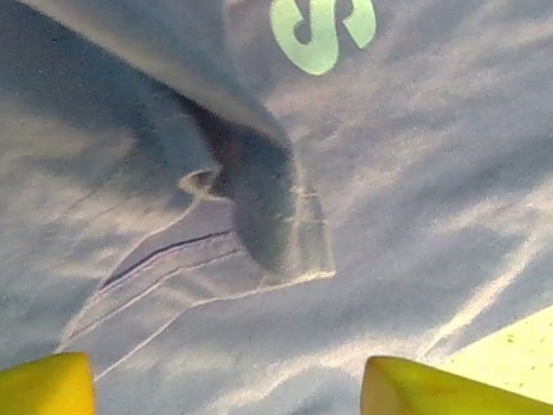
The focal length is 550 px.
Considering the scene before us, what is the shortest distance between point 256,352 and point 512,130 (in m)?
0.118

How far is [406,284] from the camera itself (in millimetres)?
196

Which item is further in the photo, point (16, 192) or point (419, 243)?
point (419, 243)

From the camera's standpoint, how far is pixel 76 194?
142 mm

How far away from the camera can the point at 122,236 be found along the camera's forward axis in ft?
0.492

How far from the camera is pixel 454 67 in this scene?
0.604 feet

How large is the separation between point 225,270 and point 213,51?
64 mm

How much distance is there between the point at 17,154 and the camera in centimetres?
13.4

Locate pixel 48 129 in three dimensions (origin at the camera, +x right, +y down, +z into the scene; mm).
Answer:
(-59, -20, 136)

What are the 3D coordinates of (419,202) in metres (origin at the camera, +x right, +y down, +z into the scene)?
(0.048, -0.002, 0.190)

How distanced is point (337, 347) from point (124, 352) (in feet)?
0.235

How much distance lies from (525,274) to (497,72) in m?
0.078

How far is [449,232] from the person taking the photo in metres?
0.199

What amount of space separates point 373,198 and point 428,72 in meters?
0.044

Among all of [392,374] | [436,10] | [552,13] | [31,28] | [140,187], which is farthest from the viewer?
[552,13]

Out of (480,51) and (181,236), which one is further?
(480,51)

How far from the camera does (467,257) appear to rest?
0.205 metres

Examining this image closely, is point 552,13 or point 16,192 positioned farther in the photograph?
point 552,13

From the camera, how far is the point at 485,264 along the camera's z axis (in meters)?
0.209

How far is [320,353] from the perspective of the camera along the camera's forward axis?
18.7cm

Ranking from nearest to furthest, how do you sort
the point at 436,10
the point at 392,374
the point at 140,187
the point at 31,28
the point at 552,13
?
the point at 392,374
the point at 31,28
the point at 140,187
the point at 436,10
the point at 552,13

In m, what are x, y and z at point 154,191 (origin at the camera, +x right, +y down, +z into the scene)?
(-0.034, -0.005, 0.151)
